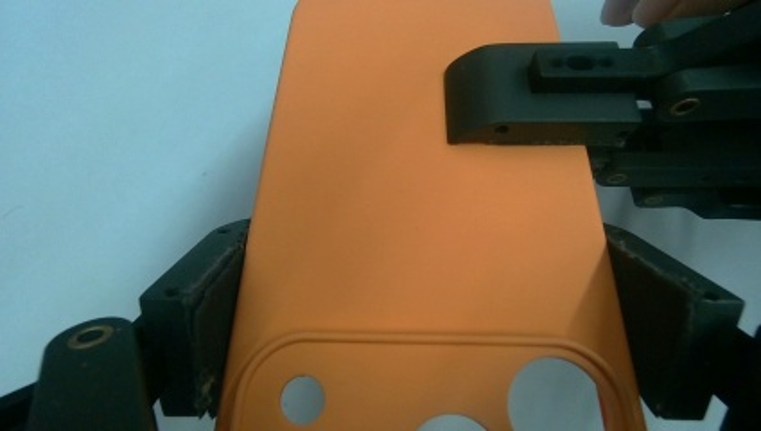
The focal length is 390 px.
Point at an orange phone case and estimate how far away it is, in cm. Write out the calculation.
Position in the image: (429, 277)
Edges: (253, 215), (598, 215)
Apparent size = 598 - 253 = 345 px
Actual size: about 6.7 cm
Distance = focal length * actual size / apparent size = 390 * 6.7 / 345 = 7.6 cm
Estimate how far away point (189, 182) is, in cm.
17.5
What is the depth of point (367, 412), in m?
0.061
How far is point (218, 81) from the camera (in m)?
0.199
